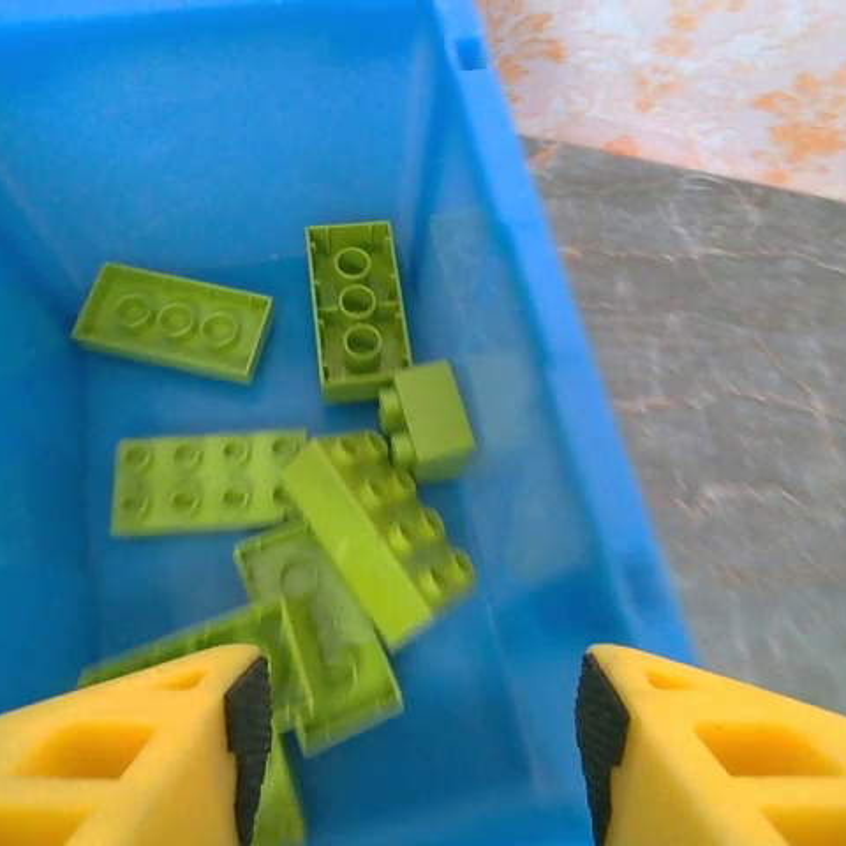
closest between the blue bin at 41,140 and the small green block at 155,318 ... the blue bin
